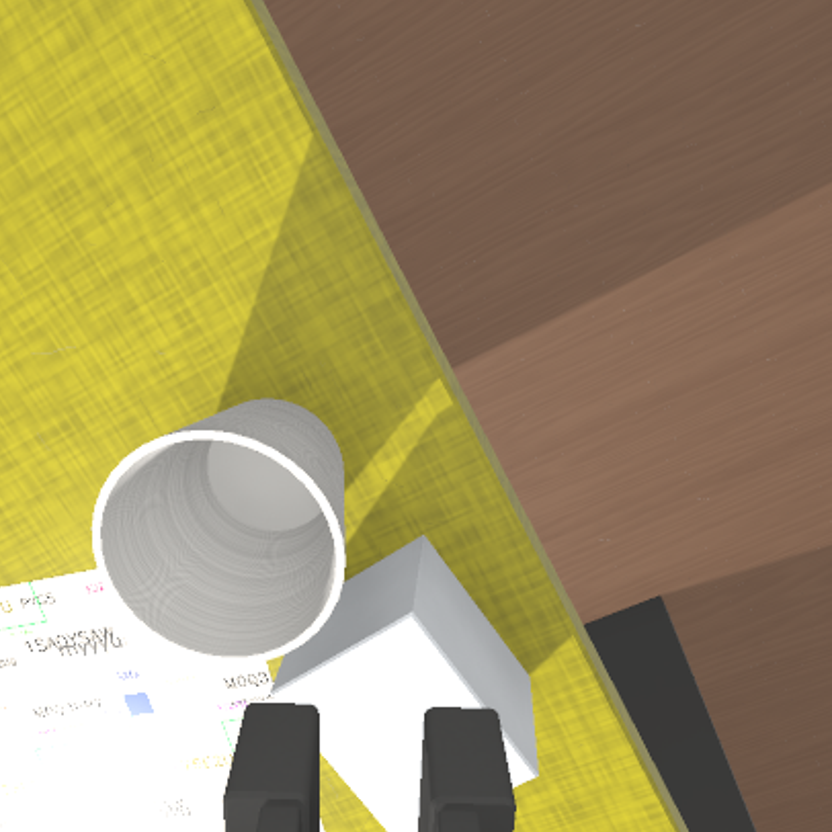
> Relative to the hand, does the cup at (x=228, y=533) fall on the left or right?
left
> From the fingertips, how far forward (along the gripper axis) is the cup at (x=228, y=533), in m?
0.23 meters
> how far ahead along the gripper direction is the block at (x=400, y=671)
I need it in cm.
17 centimeters
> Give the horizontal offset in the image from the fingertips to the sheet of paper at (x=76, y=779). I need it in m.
left by 0.15 meters
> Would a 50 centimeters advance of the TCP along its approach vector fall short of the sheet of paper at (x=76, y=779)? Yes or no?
no
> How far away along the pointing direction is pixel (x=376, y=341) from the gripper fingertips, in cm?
24 centimeters
